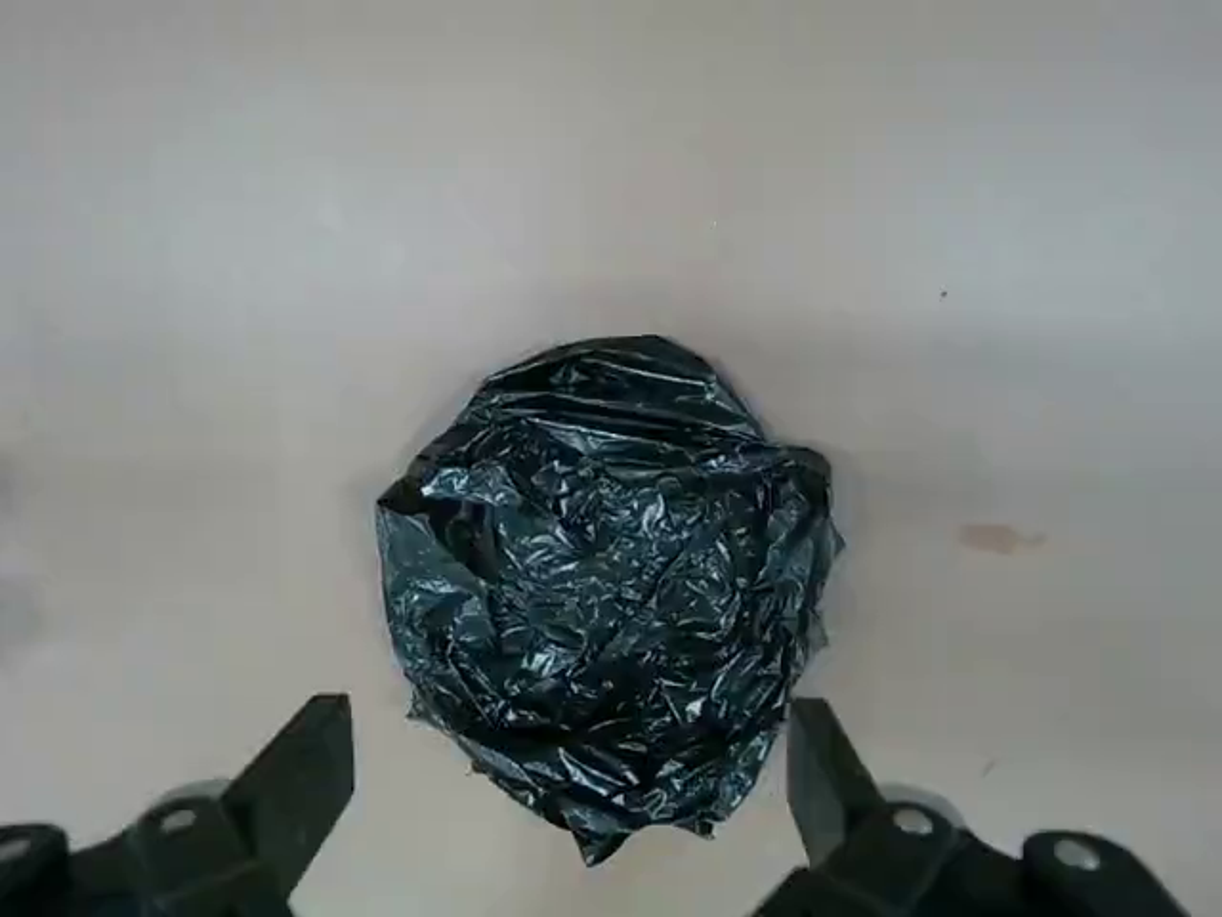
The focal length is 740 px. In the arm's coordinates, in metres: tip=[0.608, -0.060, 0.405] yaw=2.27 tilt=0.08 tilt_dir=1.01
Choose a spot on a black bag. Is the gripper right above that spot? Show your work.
Black bag: at (608, 554)
Where the gripper would land: (598, 436)
Offset right in the image ≈ 0.005 m
Offset up in the image ≈ -0.093 m
Image right, in the arm's axes = (cos(yaw), sin(yaw)) = (cos(2.27), sin(2.27)) = (-0.644, 0.765)
Image up, in the arm's axes = (-sin(yaw), cos(yaw)) = (-0.765, -0.644)
Move = offset right * image right + offset up * image up = 0.005 * (-0.644, 0.765) + (-0.093) * (-0.765, -0.644) = (0.068, 0.064) m
New position = tip + move = (0.608, -0.060) + (0.068, 0.064) = (0.676, 0.004) m
Distance to move = sqrt(0.068^2 + 0.064^2) = 0.093 m
Lined up (within 0.02 m)? 0.093 >= 0.02, so no
